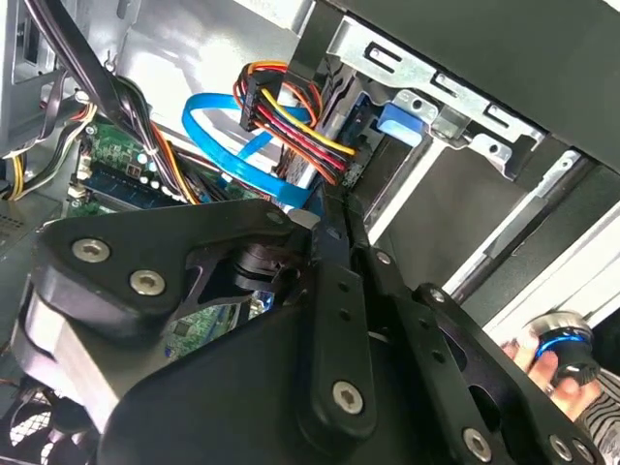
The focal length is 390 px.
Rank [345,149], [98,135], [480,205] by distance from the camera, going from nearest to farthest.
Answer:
[345,149]
[480,205]
[98,135]

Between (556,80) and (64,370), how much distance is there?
0.153 m

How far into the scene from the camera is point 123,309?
0.068 meters

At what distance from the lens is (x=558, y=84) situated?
4.73 inches

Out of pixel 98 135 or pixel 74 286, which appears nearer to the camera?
pixel 74 286

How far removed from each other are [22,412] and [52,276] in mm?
350

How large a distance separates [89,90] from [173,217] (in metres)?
0.126

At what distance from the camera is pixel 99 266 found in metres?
0.072

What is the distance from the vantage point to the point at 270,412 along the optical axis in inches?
2.59

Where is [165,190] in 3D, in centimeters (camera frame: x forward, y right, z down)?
(30.7, -11.5, -3.1)

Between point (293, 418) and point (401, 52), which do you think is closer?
point (293, 418)

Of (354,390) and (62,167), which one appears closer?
(354,390)

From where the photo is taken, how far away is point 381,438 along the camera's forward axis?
0.070m

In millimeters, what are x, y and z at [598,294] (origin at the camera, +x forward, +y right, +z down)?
(391, 299, 66)

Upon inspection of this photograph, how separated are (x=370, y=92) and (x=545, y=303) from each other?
1.189 feet

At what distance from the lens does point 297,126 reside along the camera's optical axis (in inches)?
5.90

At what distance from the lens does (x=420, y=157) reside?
15.6 cm

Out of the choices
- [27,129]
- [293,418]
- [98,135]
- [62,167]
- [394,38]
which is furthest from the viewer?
[62,167]

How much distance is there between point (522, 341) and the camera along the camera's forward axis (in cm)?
40.8

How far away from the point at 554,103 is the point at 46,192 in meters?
0.376

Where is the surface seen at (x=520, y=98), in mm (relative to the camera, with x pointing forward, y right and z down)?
(123, 69, -42)

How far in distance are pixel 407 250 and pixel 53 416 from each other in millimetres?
328

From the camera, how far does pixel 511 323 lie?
1.364ft
